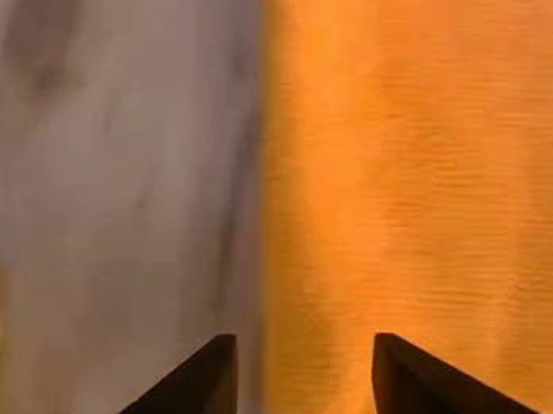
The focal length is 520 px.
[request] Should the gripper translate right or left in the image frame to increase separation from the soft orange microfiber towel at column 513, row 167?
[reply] Left
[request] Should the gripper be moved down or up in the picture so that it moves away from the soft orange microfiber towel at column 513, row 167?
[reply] Down
